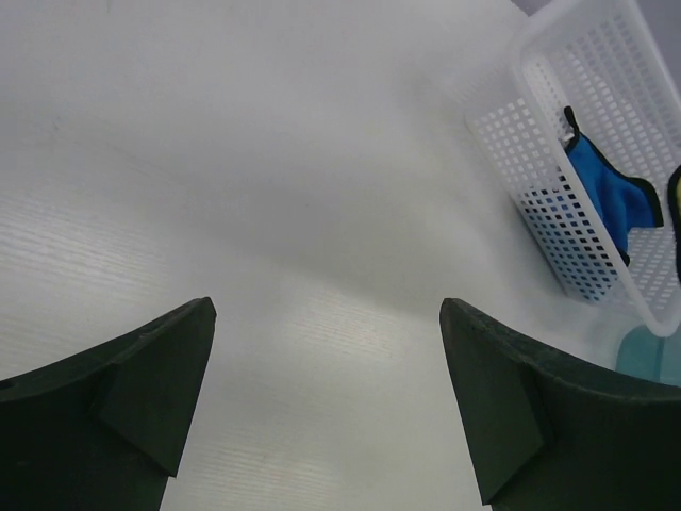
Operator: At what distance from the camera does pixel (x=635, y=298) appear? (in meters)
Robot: about 0.397 meters
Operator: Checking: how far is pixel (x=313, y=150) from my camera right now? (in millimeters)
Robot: about 369 millimeters
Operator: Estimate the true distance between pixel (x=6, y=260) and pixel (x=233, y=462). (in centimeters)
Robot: about 20.4 centimeters
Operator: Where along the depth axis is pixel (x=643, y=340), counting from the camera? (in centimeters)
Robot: about 53.6 centimeters
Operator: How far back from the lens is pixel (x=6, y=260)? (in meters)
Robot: about 0.257 meters
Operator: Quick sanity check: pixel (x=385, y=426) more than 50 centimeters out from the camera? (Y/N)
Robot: N
